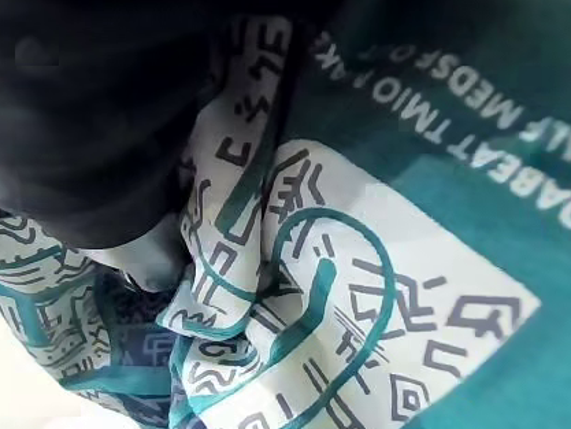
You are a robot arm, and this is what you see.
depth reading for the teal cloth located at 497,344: 0.059 metres
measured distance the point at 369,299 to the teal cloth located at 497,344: 0.019 metres
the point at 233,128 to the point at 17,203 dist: 0.034 metres
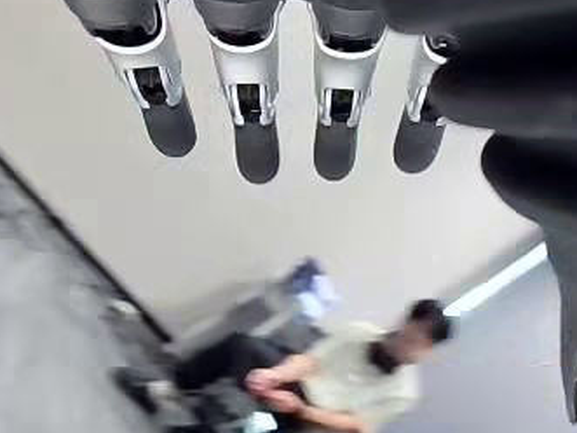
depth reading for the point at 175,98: 0.166 metres
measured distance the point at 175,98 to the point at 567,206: 0.123 metres
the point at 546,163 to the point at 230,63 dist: 0.109 metres
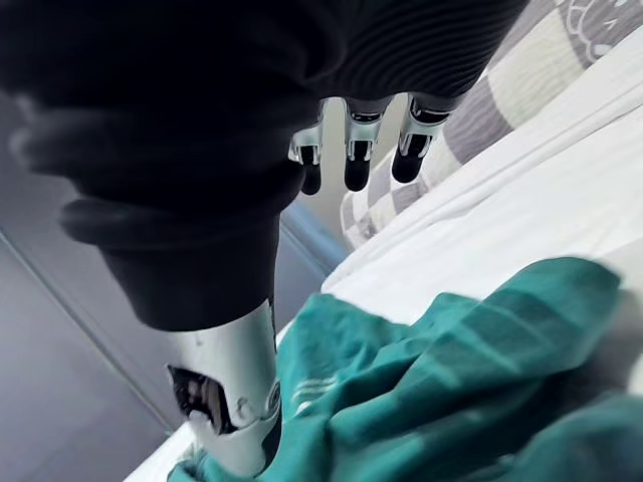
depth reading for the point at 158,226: 0.052 metres
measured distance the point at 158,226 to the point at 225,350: 0.030 metres
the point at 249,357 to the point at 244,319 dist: 0.010 metres
